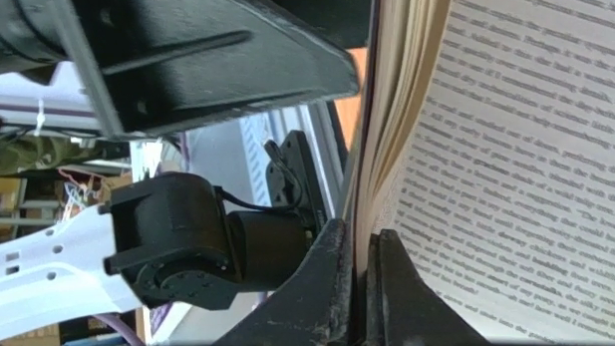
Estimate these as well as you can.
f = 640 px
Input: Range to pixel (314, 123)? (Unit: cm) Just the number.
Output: 54.5
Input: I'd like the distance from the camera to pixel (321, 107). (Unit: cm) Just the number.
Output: 55.4
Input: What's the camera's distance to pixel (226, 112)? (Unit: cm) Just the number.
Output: 21.1
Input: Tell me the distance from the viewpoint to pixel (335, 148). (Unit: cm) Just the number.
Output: 52.5
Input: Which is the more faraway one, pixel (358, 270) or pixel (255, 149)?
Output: pixel (255, 149)
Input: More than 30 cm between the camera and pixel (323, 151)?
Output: yes
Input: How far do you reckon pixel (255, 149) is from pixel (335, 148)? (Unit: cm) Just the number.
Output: 14.0
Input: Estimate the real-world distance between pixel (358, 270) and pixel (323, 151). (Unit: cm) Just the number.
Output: 41.9
